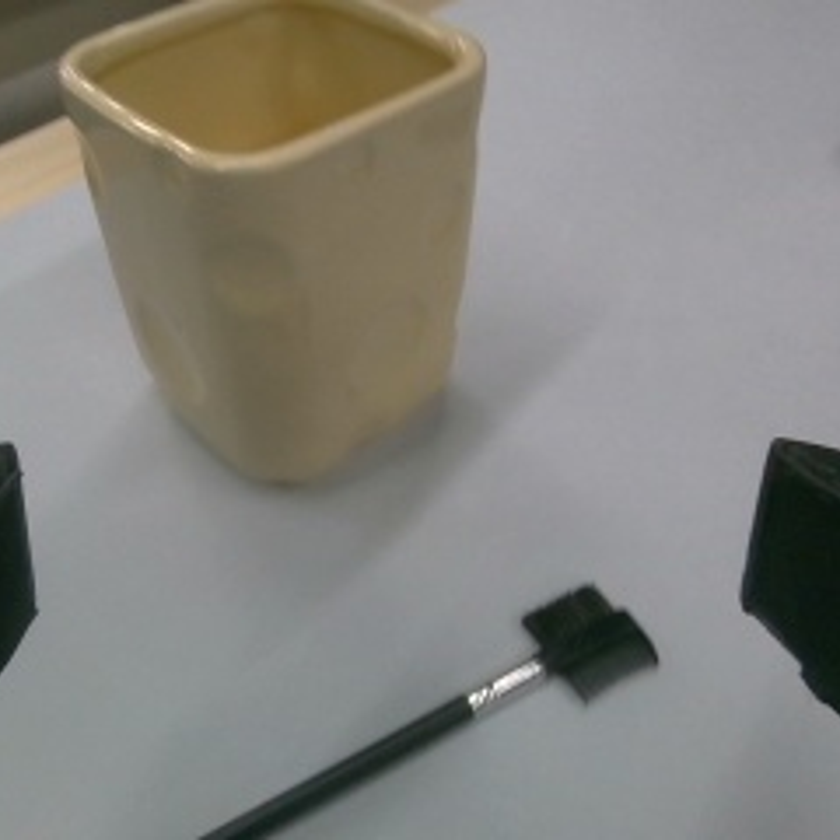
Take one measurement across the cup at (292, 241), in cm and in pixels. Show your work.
Actual size ≈ 9.3 cm
Endpoints: (106, 241), (467, 241)
Size in the image = 467 − 106 = 361 px
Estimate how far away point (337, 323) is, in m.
0.181
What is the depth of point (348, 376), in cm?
19.7
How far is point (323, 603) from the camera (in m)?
0.202
